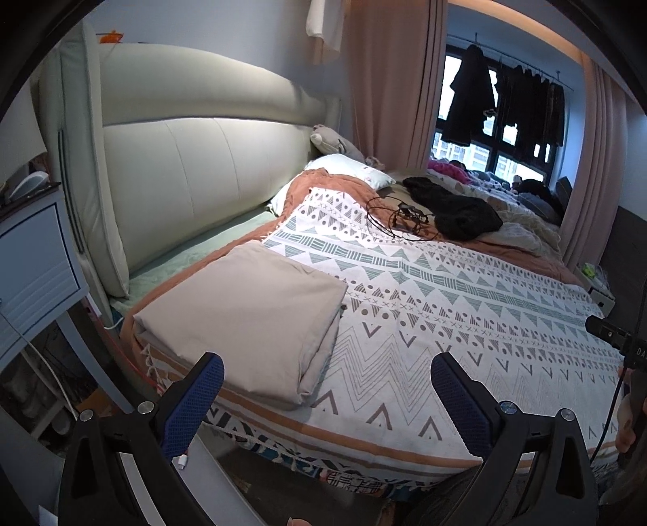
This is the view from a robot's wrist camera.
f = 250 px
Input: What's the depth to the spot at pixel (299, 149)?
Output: 113.4 centimetres
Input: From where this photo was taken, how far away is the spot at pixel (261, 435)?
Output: 33.3 centimetres
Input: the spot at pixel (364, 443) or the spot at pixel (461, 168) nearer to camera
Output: the spot at pixel (364, 443)
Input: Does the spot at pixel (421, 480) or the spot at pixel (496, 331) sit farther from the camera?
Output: the spot at pixel (496, 331)
